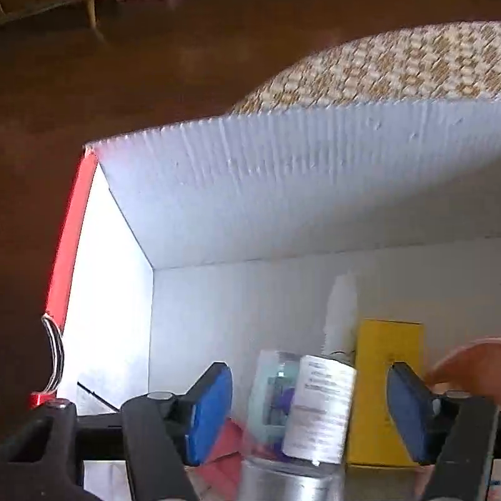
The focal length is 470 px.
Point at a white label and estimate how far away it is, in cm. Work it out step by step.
Position in the image: (323, 393)
Endpoints: (310, 460), (329, 359)
Span in pixels = √((329 - 310)² + (460 - 359)²) = 103 px
True span ≈ 4.1 cm
Depth = focal length × true span / span in pixels = 470 × 4.1 / 103 = 18.7 cm
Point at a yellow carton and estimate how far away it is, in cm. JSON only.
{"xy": [382, 342], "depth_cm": 21.4}
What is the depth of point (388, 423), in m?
0.195
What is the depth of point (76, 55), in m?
1.338
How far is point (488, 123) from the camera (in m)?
0.203
